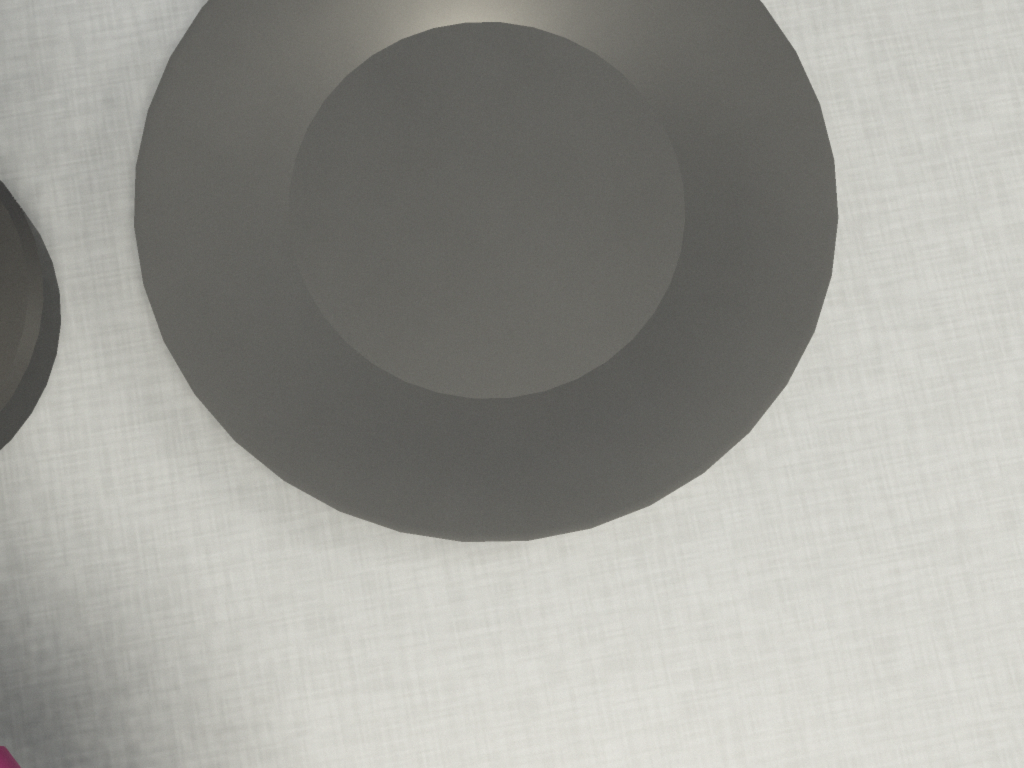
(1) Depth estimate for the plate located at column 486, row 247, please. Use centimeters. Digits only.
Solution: 61.7
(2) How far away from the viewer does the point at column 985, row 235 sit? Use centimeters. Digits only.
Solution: 62.9
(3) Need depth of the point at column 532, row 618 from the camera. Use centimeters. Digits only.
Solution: 59.2
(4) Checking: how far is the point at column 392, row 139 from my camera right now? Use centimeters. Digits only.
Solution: 62.5
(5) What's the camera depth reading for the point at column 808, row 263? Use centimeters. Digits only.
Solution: 60.7
